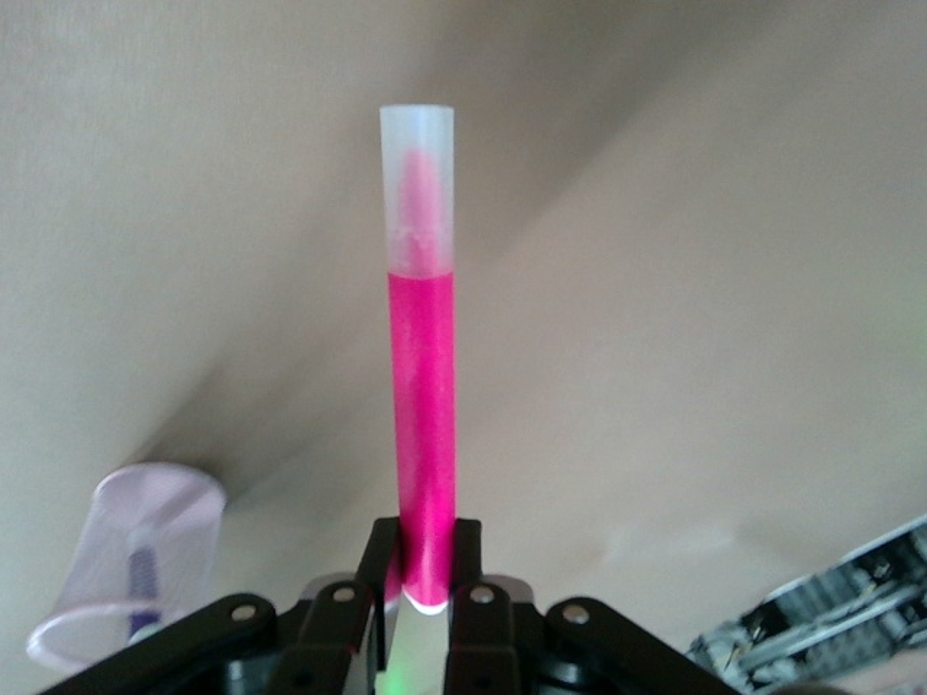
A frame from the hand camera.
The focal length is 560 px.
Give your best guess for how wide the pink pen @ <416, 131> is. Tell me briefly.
The true width of the pink pen @ <416, 131> is 1.4 centimeters.
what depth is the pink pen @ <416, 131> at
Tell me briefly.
The pink pen @ <416, 131> is at a depth of 11.4 centimeters.
